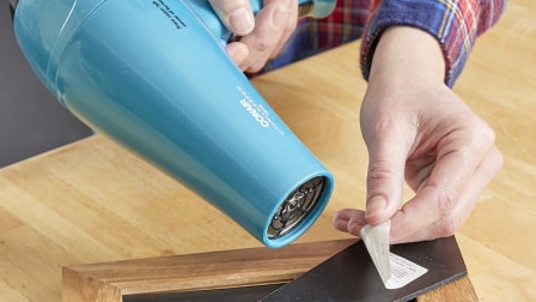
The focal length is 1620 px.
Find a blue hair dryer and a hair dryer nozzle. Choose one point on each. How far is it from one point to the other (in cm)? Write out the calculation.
Blue hair dryer: at (172, 82), depth ≈ 97.1 cm
Hair dryer nozzle: at (297, 207), depth ≈ 100.8 cm
Difference across the image ≈ 10.6 cm
Depth difference = 100.8 − 97.1 = 3.7 cm
Straight-line distance = √(difference across the image² + depth difference²) = √(10.6² + 3.7²) = 11.2 cm
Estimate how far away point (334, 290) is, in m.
0.988
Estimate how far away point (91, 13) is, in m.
0.984
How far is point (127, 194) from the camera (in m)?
1.126
